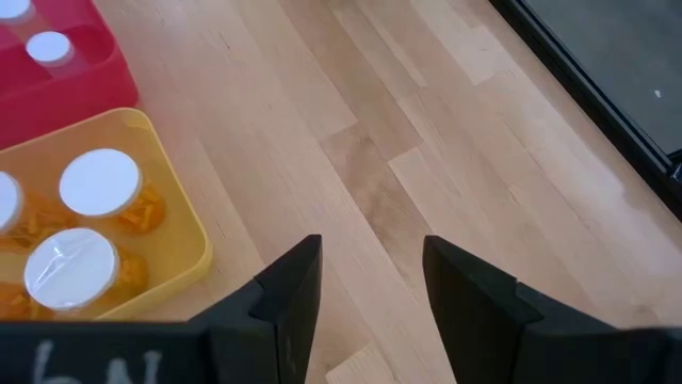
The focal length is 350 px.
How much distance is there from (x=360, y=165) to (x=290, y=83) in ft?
0.360

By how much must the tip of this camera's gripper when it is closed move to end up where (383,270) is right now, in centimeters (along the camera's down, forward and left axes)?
(4.9, 18.1, -2.7)

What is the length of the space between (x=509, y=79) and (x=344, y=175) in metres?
0.231

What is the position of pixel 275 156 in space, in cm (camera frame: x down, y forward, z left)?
(-3.1, 31.2, 5.8)

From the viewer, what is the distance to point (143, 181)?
24.6cm

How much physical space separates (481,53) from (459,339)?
393 millimetres

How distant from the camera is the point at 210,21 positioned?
0.354 m

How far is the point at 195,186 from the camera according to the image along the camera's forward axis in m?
0.291

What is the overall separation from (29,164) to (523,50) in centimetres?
48.7

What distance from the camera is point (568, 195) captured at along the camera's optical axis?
1.128ft

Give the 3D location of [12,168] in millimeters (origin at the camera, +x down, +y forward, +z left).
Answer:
(-15, 222, 214)

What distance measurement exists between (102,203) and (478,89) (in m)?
0.362

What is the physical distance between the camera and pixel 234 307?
0.061 metres

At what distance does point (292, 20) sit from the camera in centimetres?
37.0

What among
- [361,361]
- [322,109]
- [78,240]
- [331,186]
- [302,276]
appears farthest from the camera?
[322,109]

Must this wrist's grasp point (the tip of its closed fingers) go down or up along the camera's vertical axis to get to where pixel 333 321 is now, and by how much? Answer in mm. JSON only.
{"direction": "down", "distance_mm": 85}

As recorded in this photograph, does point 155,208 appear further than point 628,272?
No

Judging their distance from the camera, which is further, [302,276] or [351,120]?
[351,120]

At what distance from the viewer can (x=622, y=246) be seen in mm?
333

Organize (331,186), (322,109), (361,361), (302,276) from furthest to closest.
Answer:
(322,109) → (331,186) → (361,361) → (302,276)

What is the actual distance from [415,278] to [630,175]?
275 millimetres

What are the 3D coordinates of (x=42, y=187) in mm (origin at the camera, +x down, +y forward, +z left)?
(-2, 245, 215)

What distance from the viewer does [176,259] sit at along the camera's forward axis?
0.266 m

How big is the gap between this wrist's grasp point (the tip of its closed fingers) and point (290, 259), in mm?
34

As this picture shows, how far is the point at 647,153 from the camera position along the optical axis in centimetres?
35.8

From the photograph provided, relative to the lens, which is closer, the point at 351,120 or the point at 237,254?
the point at 237,254

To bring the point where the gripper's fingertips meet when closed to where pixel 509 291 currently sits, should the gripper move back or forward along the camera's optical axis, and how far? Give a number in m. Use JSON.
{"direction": "back", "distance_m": 0.042}
